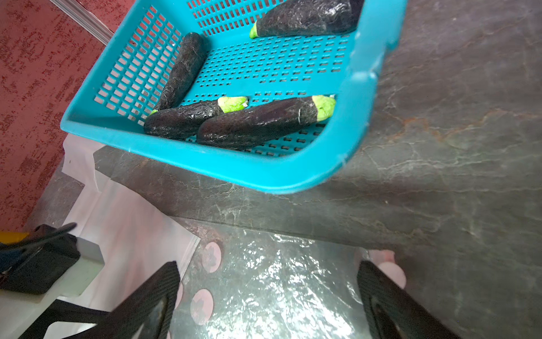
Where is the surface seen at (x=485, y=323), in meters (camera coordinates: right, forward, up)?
(0.119, 0.104, -0.080)

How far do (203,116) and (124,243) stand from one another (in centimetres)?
19.9

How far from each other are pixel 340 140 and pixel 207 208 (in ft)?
0.62

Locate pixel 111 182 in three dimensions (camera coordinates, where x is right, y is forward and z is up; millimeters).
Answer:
(-278, 339, -28)

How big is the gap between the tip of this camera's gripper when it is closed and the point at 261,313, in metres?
0.09

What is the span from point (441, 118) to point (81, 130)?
0.32 meters

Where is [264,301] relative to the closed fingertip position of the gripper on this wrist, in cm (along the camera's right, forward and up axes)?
(-0.3, 6.1, -5.4)

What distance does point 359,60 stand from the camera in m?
0.07

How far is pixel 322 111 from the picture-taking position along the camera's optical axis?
0.583 ft

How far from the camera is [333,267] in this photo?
14.3 cm

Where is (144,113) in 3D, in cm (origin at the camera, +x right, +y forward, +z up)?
(-19.4, 30.0, 7.8)

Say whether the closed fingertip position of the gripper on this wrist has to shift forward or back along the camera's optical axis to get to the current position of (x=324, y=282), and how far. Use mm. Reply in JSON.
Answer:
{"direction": "forward", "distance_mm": 47}

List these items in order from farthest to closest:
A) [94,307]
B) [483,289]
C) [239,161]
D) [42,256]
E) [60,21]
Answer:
[60,21]
[94,307]
[42,256]
[483,289]
[239,161]

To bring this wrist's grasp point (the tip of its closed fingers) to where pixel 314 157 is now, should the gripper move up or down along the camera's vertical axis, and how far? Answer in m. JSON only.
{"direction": "up", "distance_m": 0.054}

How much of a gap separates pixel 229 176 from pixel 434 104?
0.17 metres

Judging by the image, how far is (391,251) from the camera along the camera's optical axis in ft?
0.43

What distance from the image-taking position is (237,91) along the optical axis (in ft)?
0.88

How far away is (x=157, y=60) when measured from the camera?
1.007 feet

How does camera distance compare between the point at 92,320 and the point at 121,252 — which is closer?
the point at 92,320

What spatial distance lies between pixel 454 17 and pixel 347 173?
16.3 centimetres

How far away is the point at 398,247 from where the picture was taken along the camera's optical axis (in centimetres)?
13.1

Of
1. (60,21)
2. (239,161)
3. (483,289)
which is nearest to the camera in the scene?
(239,161)

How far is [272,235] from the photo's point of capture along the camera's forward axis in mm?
173

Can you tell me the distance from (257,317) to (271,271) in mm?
34

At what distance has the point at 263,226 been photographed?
18.2cm

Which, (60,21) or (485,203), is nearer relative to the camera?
(485,203)

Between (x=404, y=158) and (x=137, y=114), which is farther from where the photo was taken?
(x=137, y=114)
